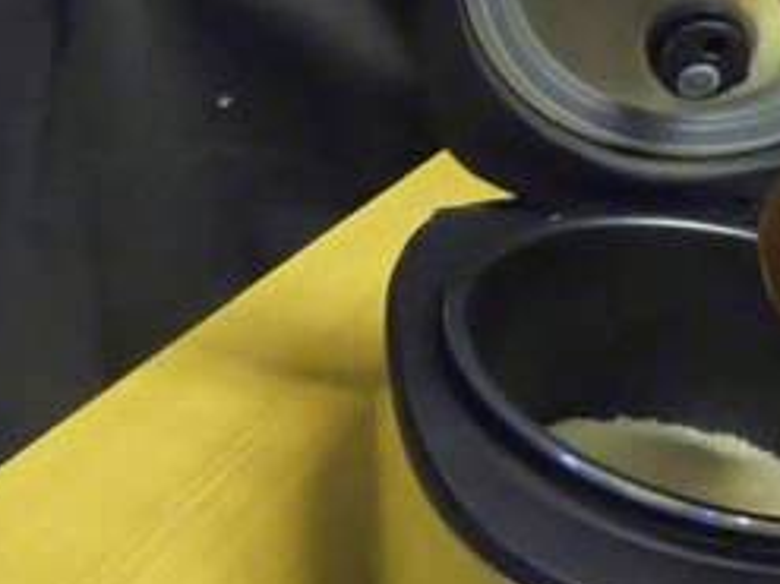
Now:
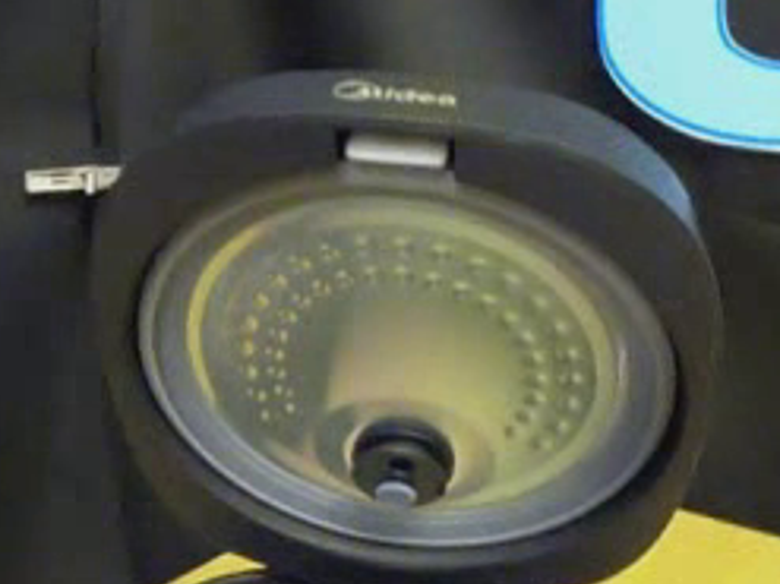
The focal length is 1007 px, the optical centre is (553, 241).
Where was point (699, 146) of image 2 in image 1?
out of view
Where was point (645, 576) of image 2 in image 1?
hidden
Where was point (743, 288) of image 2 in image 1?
hidden
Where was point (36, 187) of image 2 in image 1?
out of view
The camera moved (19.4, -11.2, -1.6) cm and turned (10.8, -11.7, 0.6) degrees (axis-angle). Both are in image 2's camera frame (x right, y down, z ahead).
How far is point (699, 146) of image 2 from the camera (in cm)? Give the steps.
In image 1: out of view, so can't triangulate
Depth by eye ≈ 78.2 cm
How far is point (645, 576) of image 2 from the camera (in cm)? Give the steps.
In image 1: hidden, so can't triangulate
Depth by eye ≈ 68.1 cm
